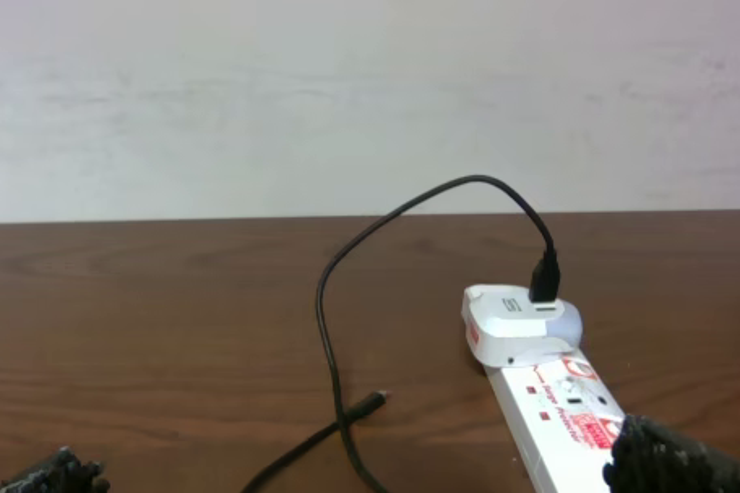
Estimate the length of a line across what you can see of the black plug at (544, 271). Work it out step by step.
Physical size: about 3.2 cm
Edges: (544, 253), (544, 302)
Size in the image = 302 - 253 = 49 px
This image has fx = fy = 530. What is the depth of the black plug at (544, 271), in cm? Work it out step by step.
Depth = focal length * physical size / size in the image = 530 * 3.2 / 49 = 34.6 cm
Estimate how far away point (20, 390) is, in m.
0.365
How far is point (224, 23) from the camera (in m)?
0.511
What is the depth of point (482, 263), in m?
0.511
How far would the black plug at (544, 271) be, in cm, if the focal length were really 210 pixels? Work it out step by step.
Depth = focal length * physical size / size in the image = 210 * 3.2 / 49 = 13.7 cm
